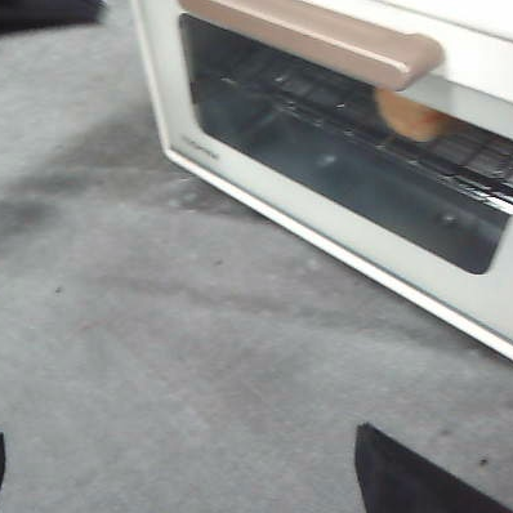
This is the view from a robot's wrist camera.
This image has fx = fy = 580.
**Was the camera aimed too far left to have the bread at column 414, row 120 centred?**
yes

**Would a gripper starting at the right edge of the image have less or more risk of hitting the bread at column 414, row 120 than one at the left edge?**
more

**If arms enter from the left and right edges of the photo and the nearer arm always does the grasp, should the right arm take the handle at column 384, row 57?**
yes

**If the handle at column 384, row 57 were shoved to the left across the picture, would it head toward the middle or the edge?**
the middle

